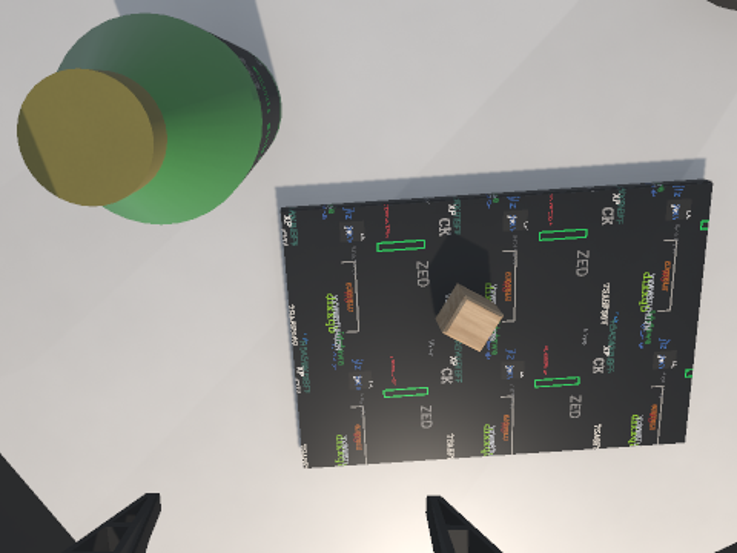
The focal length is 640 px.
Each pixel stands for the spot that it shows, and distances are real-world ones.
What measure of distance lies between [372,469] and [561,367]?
0.426 ft

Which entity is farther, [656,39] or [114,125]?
[656,39]

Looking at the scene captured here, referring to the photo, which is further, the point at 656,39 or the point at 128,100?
the point at 656,39

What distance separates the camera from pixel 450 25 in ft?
1.072

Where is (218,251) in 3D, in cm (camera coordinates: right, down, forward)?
(-8.3, -1.4, 35.1)

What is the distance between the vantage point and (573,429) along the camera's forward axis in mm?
389

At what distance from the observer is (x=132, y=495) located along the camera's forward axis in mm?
391

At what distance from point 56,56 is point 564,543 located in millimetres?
418

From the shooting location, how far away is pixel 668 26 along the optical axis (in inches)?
13.20

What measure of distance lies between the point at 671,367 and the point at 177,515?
313 mm

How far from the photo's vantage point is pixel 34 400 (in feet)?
1.209

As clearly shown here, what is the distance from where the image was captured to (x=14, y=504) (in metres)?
1.386

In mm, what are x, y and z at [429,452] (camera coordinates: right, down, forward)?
(36, 106, 387)

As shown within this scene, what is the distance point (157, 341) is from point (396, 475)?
6.63 inches

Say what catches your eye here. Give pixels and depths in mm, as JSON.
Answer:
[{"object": "book", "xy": [551, 351], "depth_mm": 373}, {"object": "block", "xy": [469, 317], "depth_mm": 338}, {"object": "bottle", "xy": [123, 128], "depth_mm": 138}]

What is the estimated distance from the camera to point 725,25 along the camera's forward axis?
0.337m

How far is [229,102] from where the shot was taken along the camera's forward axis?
185mm
